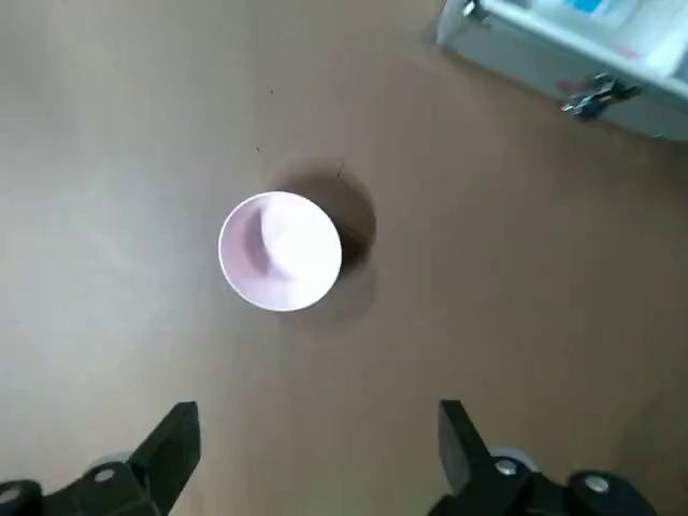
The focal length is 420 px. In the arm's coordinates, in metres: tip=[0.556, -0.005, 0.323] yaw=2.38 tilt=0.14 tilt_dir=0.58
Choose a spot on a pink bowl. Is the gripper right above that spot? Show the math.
Pink bowl: at (277, 242)
Where the gripper would land: (347, 237)
Error right in the image ≈ -0.077 m
Error up in the image ≈ -0.005 m
Image right, in the arm's axes = (cos(yaw), sin(yaw)) = (cos(2.38), sin(2.38)) = (-0.724, 0.690)
Image up, in the arm's axes = (-sin(yaw), cos(yaw)) = (-0.690, -0.724)
Move = error right × image right + error up × image up = -0.077 × (-0.724, 0.690) + (-0.005) × (-0.690, -0.724) = (0.059, -0.050) m
Goal = tip + move = (0.556, -0.005) + (0.059, -0.050) = (0.615, -0.055) m
Distance to move = √(0.059² + (-0.050)²) = 0.077 m
Lined up (within 0.02 m)? 0.077 ≥ 0.02, so no
